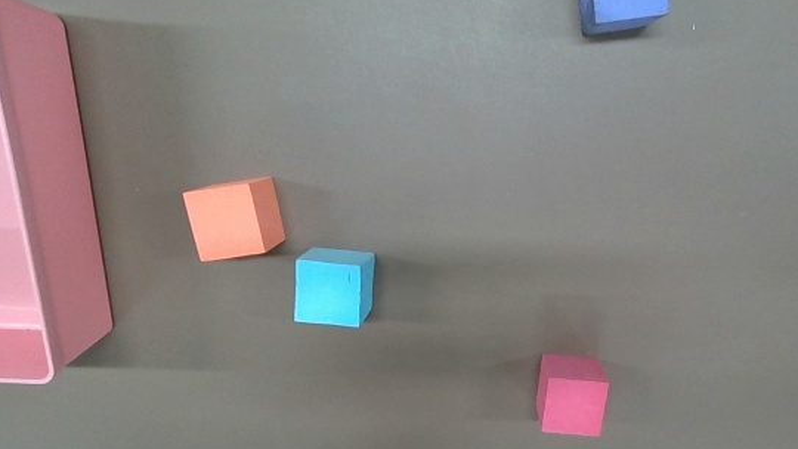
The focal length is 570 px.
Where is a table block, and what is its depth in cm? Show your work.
Position in the image: (334, 278)
Opposite edges: (331, 324), (336, 250)
Size in the image = √((336 - 331)² + (324 - 250)²) = 74 px
True size ≈ 6.9 cm
Distance from the camera = focal length · true size / size in the image = 570 · 6.9 / 74 = 53.1 cm
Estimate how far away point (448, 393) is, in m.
0.62
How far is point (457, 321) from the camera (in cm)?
59.3
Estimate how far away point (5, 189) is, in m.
0.55
